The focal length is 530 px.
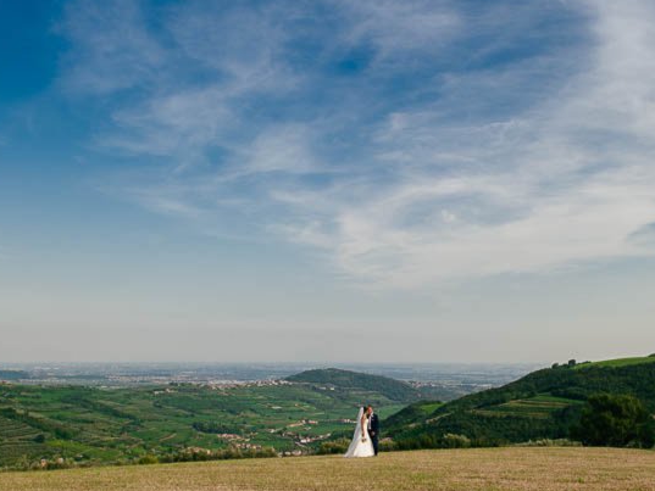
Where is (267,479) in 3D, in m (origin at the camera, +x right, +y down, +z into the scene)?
(-2.13, 8.53, 19.58)

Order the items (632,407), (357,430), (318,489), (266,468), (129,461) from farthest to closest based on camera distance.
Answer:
(632,407) → (129,461) → (357,430) → (266,468) → (318,489)

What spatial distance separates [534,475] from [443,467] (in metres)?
4.25

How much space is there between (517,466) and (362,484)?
30.2 feet

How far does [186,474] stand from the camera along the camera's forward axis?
21.7 m

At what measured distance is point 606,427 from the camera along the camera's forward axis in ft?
162

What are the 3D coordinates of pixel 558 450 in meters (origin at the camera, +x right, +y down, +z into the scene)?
(14.96, 13.29, 33.52)

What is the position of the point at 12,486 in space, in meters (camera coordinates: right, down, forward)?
(-10.59, 8.18, 18.81)

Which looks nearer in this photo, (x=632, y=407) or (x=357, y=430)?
(x=357, y=430)

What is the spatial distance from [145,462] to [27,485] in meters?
14.8

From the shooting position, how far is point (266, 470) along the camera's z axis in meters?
22.7

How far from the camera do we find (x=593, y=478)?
736 inches

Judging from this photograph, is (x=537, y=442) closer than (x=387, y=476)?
No

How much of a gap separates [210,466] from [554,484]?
16.1 m

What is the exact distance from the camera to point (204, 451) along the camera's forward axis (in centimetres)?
3400

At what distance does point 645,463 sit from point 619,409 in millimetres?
29047

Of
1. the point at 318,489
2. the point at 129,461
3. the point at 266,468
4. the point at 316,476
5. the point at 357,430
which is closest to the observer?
the point at 318,489

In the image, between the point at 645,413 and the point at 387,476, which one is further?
the point at 645,413

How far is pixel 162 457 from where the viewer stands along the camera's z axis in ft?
112

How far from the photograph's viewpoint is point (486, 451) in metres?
33.2

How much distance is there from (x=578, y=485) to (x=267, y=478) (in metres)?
10.9

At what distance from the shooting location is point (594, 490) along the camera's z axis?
15.8 meters

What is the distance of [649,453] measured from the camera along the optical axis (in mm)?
32360
